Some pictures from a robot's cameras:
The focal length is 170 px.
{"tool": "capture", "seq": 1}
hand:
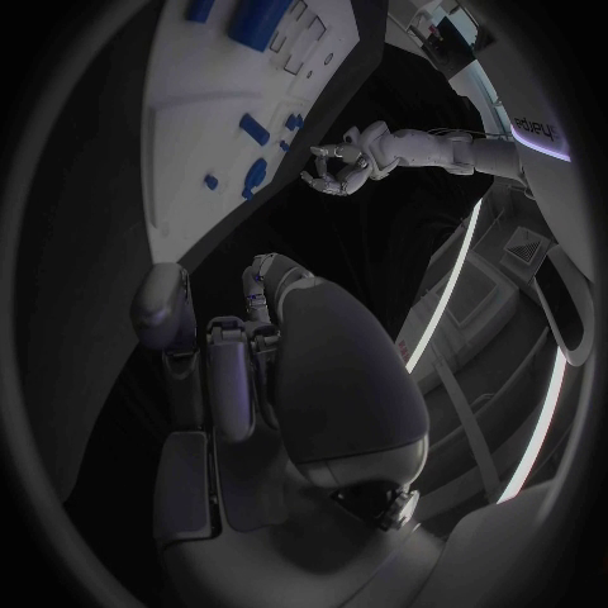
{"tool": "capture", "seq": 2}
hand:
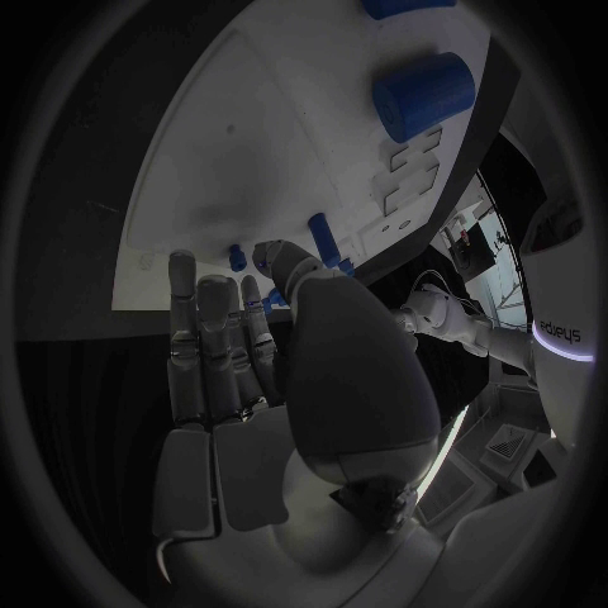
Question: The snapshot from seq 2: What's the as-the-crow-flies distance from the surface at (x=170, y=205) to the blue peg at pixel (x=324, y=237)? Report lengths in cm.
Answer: 10.9 centimeters

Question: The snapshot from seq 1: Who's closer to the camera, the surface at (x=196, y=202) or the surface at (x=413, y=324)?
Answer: the surface at (x=196, y=202)

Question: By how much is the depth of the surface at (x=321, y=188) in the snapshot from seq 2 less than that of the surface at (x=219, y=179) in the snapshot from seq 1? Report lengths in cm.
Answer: 8.8 centimeters

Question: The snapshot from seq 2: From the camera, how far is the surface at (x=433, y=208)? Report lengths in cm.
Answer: 24.5 centimeters

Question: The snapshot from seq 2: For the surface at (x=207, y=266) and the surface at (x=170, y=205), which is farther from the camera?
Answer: the surface at (x=207, y=266)

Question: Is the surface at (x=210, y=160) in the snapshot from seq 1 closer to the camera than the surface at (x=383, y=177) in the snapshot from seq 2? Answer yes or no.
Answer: no

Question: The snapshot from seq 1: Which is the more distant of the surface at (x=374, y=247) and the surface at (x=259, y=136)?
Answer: the surface at (x=374, y=247)

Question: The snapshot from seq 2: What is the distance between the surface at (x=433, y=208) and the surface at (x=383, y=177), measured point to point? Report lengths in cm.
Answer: 22.0 centimeters

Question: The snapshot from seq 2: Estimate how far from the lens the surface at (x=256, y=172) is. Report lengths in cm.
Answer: 8.0 centimeters

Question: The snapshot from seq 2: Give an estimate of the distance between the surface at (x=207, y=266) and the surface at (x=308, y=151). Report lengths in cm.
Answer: 10.6 centimeters

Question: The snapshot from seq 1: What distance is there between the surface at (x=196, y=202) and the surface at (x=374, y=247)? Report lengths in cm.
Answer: 100.8 centimeters

